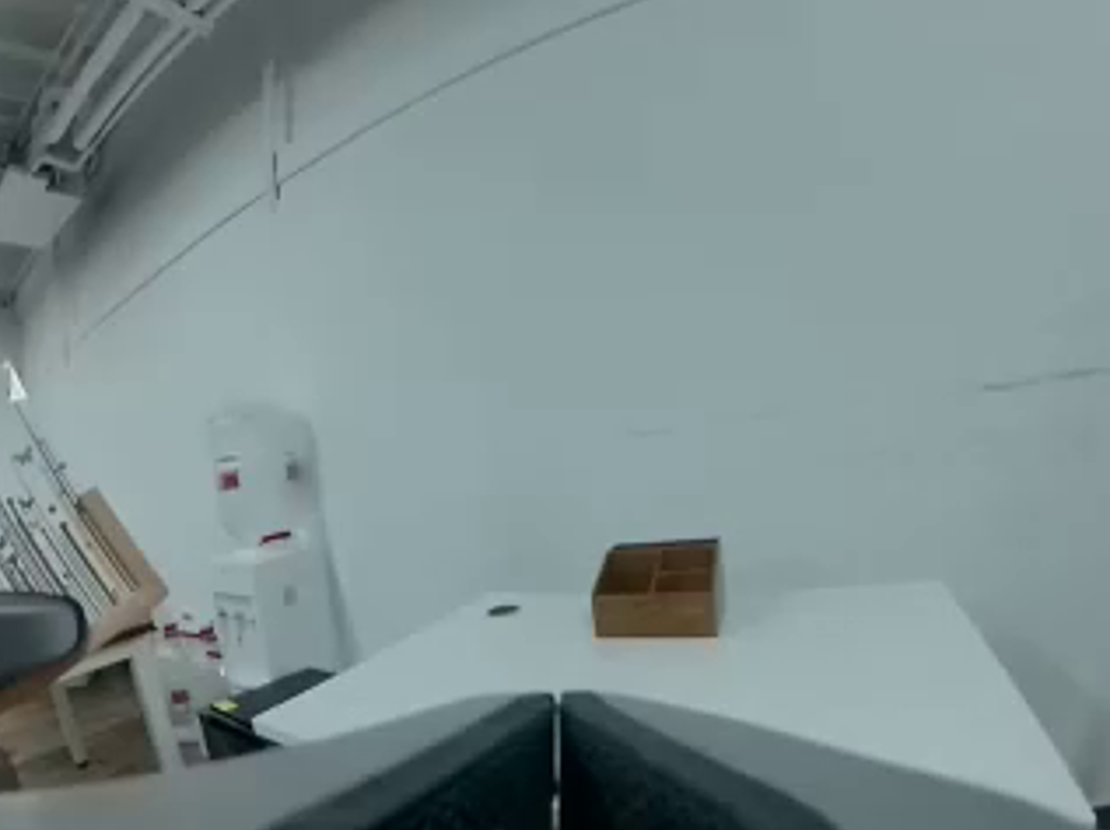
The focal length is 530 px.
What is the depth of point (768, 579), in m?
1.068
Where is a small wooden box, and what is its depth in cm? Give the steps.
Position in the image: (656, 590)
Opposite edges: (597, 588), (719, 588)
Size in the image = 719 - 597 = 122 px
Physical size ≈ 20.3 cm
Depth = focal length · physical size / size in the image = 530 · 20.3 / 122 = 88.2 cm
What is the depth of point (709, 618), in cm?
74.0
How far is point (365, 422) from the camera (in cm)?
156.9
